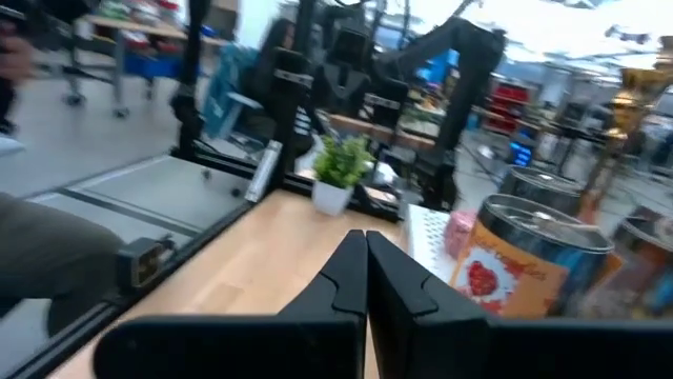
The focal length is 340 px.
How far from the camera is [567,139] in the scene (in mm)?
5096

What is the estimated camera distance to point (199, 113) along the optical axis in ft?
2.663

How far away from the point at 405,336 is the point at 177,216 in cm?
232.0

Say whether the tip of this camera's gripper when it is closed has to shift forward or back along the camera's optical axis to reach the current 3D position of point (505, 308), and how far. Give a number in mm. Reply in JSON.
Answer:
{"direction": "forward", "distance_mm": 92}

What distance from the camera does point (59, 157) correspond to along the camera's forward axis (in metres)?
2.494

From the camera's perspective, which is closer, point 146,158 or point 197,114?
point 197,114

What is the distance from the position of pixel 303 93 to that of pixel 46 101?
4.144 m

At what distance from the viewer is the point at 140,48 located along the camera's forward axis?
3.974 metres

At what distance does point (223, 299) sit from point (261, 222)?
21.9 centimetres

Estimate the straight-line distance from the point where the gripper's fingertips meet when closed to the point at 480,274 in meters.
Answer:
0.135

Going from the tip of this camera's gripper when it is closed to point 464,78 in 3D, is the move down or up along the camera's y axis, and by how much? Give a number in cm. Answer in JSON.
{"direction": "up", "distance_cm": 23.1}

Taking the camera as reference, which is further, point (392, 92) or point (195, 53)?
point (195, 53)

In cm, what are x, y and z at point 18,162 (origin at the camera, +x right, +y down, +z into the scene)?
(-214.8, -16.4, 229.1)

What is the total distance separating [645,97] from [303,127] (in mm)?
607

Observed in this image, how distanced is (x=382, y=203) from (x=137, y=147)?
2.910m

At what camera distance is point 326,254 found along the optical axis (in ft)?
1.903

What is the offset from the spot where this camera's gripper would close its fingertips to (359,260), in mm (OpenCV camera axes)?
(-5, -1, -28)

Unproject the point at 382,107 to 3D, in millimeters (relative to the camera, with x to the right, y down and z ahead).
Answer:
(66, -110, 477)

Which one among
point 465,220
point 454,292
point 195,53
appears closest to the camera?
point 454,292

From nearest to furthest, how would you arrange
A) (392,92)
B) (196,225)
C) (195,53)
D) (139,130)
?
(392,92) → (195,53) → (196,225) → (139,130)

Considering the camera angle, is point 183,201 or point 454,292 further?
point 183,201

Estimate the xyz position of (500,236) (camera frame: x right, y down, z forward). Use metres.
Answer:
(0.099, 0.029, 0.203)

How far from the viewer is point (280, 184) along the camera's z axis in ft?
2.622

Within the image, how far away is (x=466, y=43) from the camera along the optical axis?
2.006 feet

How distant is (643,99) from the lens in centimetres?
23.4

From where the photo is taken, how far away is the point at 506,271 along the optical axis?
0.199 m

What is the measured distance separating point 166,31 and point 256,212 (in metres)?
4.328
